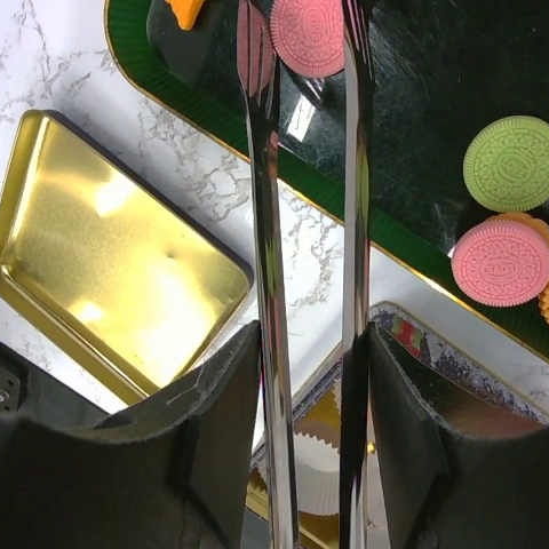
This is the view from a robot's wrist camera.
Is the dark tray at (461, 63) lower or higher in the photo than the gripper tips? higher
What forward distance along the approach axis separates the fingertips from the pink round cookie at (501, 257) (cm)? 6.0 cm
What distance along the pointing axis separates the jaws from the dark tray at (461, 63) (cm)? 12.2 cm
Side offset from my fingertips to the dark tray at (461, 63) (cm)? right: 6.8 cm
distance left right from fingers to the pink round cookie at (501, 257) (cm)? right: 8.8 cm
